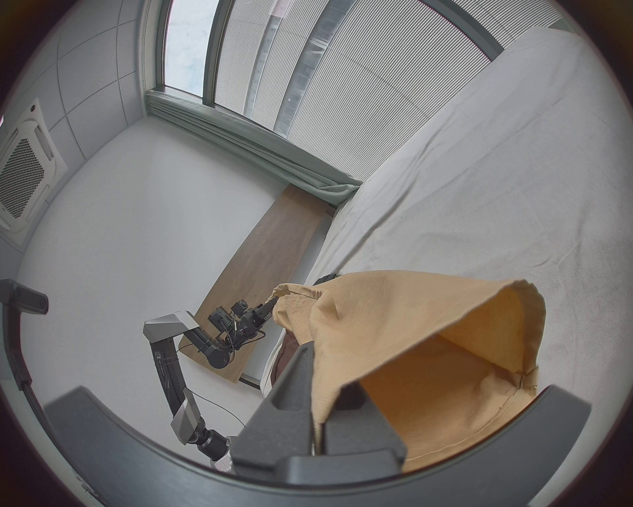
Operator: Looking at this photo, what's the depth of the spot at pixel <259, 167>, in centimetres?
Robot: 141.2 centimetres.
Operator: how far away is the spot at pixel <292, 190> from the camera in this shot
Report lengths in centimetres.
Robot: 140.5 centimetres.
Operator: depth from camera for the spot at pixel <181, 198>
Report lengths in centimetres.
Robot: 106.2 centimetres.
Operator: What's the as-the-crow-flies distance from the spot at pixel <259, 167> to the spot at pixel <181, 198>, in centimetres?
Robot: 72.2 centimetres.
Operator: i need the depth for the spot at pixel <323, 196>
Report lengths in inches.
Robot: 52.3 inches.
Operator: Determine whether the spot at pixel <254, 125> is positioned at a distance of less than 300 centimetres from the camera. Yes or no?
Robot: Yes.
